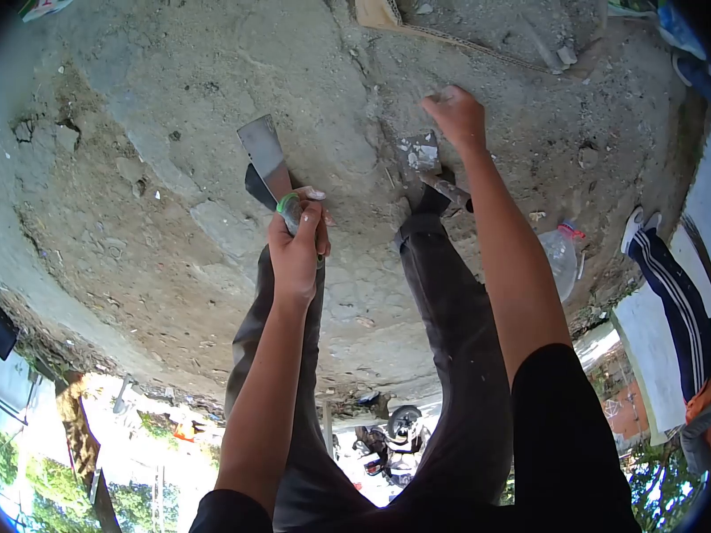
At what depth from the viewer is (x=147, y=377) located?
142.5cm

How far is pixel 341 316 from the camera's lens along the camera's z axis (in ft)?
3.274

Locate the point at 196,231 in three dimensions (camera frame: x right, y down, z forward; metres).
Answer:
(-0.454, -0.102, 0.683)

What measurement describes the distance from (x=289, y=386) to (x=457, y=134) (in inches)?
15.63

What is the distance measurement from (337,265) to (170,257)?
55.5cm

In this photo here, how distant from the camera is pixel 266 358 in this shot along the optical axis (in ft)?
0.927

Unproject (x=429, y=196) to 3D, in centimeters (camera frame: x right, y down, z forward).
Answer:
(19.8, -18.7, 69.3)

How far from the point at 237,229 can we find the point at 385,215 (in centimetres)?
39.0

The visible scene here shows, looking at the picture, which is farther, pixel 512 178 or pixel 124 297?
pixel 124 297

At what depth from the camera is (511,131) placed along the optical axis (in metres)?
0.573

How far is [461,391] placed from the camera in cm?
37.8

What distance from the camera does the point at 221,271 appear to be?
2.583ft

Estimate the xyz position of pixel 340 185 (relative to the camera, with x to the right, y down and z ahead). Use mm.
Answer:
(-36, -193, 627)

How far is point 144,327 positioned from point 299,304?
4.025 ft

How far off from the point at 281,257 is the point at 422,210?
51.0cm

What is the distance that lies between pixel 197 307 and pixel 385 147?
34.40 inches

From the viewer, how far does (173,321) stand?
1008 mm

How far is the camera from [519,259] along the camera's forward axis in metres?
0.249

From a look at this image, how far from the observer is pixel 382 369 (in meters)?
1.449
